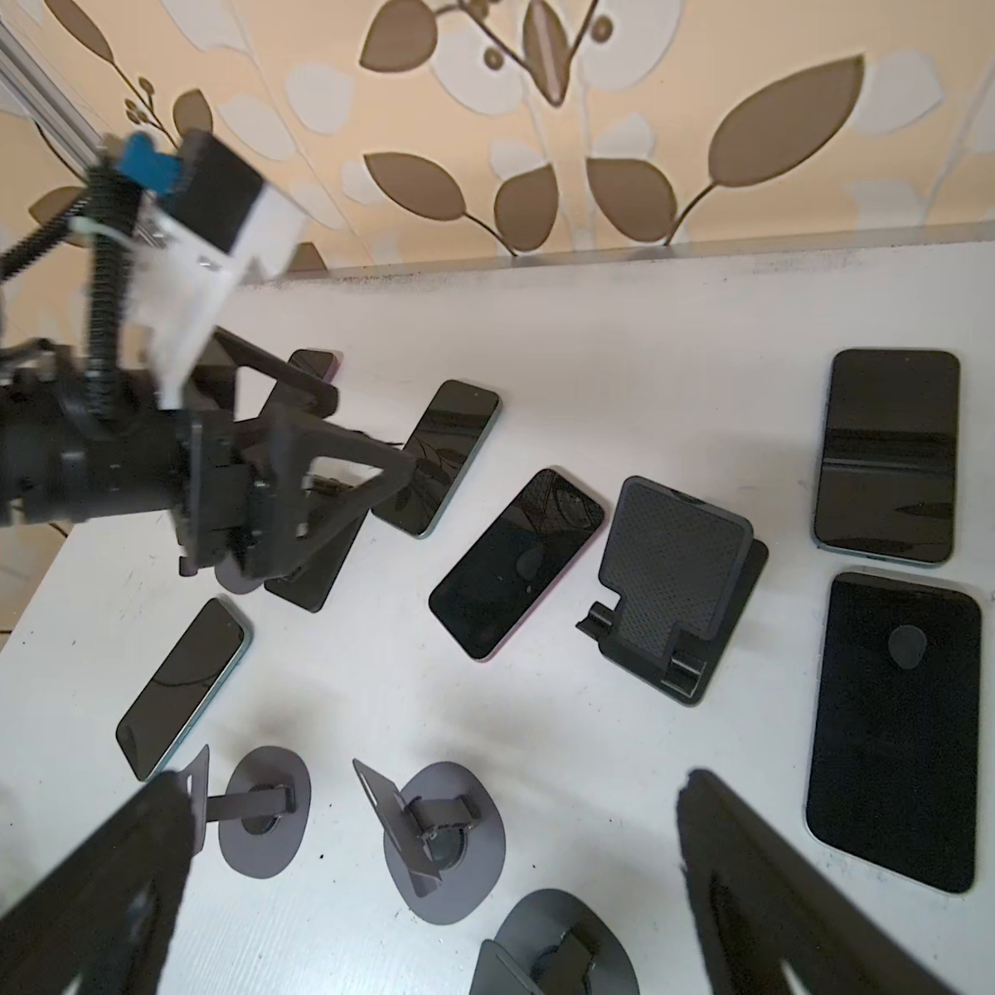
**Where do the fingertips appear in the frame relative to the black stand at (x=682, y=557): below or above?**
In the frame, the fingertips are below the black stand at (x=682, y=557).

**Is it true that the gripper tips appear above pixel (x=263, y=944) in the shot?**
Yes.

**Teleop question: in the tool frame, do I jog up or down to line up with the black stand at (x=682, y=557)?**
It's down.

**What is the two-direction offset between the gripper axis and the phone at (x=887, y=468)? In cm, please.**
Shift 29.6 cm to the right and 6.5 cm down.

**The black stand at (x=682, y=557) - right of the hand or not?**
Yes.

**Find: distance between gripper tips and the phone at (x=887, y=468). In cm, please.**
40.6 cm from the fingertips.

